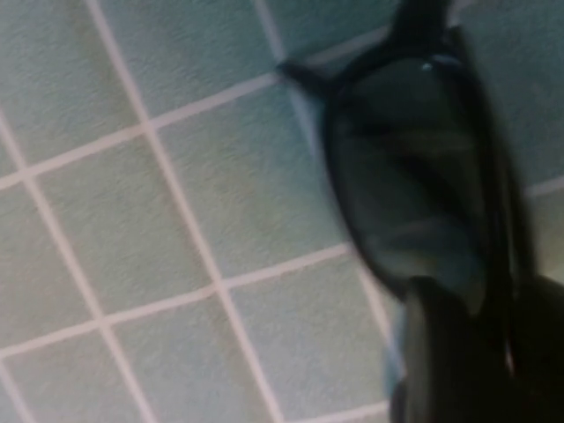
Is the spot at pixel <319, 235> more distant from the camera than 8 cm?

Yes

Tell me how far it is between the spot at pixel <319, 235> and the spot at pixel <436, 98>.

About 4.7 cm

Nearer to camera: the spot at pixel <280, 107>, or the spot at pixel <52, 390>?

The spot at pixel <280, 107>

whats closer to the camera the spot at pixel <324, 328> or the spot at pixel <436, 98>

The spot at pixel <436, 98>

